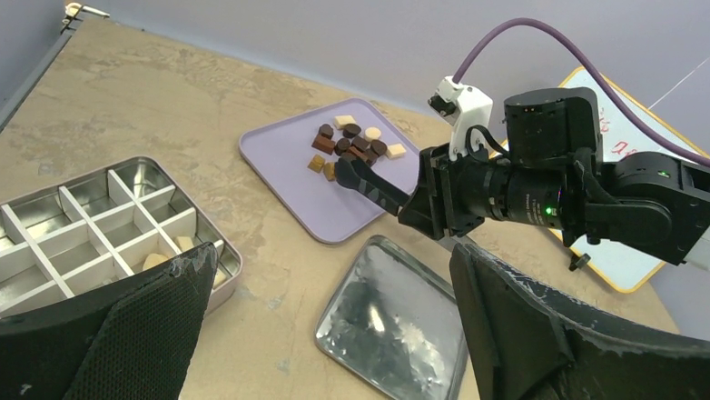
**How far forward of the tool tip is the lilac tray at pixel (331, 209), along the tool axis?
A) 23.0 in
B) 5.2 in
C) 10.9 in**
C) 10.9 in

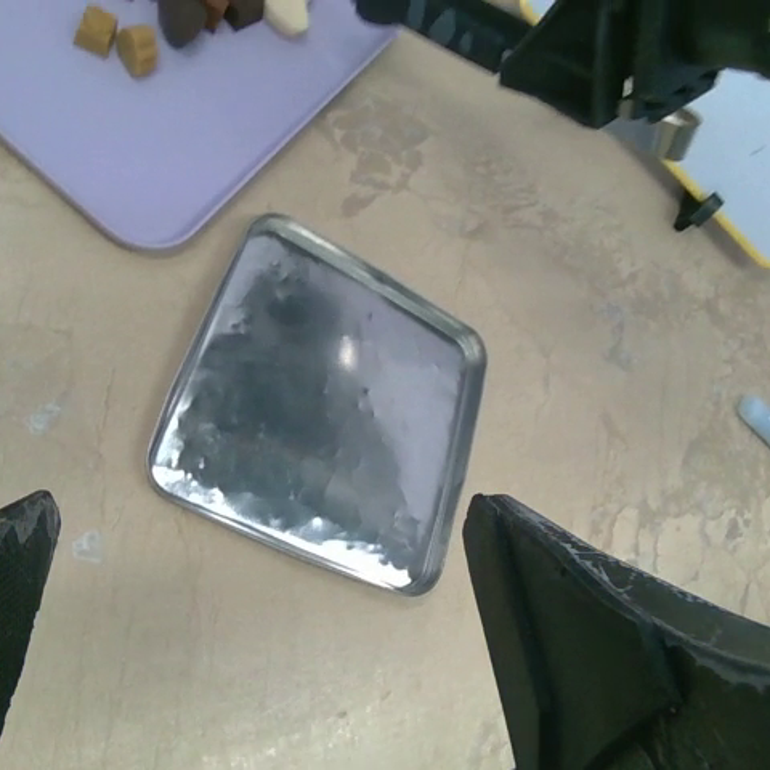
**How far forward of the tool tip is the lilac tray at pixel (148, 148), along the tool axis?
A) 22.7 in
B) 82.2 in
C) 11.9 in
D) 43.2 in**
C) 11.9 in

